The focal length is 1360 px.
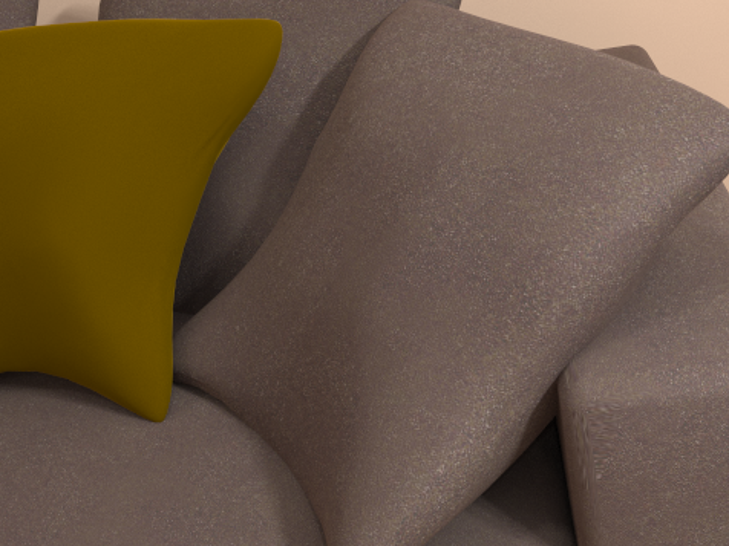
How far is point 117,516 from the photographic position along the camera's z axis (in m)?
1.62

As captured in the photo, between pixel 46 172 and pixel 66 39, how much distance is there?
262 millimetres

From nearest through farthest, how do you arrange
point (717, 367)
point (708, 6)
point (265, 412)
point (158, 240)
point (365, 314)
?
point (717, 367) → point (365, 314) → point (265, 412) → point (158, 240) → point (708, 6)

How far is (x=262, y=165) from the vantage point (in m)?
1.97

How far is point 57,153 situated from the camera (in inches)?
70.8

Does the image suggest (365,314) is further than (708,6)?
No

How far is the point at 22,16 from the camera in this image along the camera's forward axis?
87.5 inches

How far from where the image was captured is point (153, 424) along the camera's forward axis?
1.79m

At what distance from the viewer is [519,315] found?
1.37m

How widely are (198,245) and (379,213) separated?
56 centimetres

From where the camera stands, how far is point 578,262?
1347mm

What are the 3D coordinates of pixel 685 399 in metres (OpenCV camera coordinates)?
(0.31, 0.12, 1.32)

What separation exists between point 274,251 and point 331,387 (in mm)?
289

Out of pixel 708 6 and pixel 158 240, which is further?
pixel 708 6

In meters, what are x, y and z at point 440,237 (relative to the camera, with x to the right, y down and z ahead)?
(0.08, -0.04, 1.45)

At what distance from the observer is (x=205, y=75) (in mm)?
1795

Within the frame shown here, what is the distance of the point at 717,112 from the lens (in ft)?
4.53

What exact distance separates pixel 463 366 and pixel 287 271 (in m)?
0.37

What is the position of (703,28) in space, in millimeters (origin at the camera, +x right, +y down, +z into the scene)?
(660, -477, 2620)

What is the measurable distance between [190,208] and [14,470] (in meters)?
0.41

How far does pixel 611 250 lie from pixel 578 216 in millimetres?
48

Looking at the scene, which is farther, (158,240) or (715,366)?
(158,240)

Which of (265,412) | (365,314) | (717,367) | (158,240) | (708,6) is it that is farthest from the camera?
(708,6)
